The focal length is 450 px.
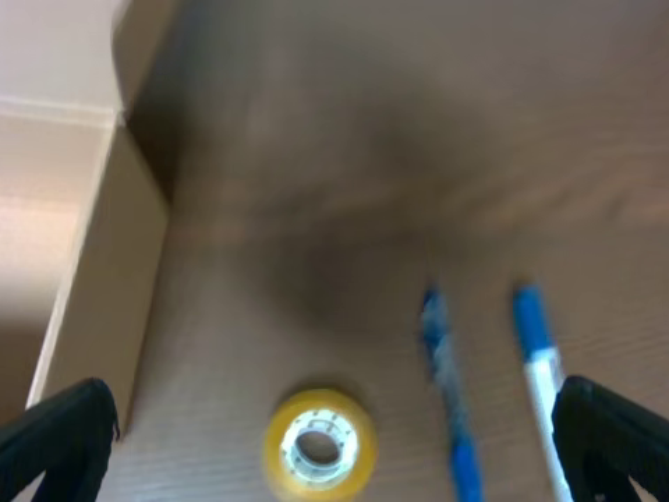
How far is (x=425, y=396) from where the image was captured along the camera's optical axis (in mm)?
261

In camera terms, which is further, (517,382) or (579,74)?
(579,74)

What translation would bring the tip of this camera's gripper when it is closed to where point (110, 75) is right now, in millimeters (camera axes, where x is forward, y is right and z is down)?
(82, -88, -104)

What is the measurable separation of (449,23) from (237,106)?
18.2 centimetres

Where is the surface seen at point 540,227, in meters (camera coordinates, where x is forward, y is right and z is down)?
(0.304, 0.138, -0.015)

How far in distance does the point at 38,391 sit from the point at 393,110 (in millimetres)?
266

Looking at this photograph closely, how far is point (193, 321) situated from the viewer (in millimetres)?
260

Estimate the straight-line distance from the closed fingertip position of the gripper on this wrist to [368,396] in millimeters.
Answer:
171

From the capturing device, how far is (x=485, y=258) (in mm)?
293

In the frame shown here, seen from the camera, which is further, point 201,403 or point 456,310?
point 456,310

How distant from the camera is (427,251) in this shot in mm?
290

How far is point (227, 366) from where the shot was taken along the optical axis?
0.835 ft

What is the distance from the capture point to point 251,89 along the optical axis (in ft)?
1.027

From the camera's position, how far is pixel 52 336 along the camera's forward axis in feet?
0.504

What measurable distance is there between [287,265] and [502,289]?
136mm

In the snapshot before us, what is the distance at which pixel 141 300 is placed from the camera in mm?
240

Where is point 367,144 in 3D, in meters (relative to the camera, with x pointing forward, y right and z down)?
(0.310, 0.022, -0.073)

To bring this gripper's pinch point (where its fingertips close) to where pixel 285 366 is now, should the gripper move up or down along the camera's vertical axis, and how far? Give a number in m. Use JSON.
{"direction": "down", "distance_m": 0.031}

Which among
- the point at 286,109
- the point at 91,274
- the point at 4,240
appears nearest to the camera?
the point at 91,274

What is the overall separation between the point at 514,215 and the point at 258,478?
0.745 ft

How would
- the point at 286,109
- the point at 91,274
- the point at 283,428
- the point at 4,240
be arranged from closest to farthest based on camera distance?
the point at 91,274, the point at 283,428, the point at 4,240, the point at 286,109

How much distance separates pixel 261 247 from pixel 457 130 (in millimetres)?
163

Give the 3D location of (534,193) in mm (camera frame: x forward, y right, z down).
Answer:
(313, 138, -40)

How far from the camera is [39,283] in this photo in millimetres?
254

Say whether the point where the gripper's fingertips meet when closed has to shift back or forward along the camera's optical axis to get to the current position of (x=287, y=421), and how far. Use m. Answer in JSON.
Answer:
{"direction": "forward", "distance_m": 0.138}

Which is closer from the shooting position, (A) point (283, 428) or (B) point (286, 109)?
(A) point (283, 428)

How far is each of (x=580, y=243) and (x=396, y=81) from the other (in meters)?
0.171
